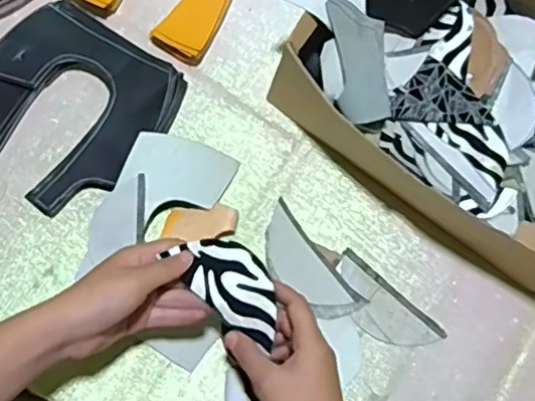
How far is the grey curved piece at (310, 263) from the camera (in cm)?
55.8
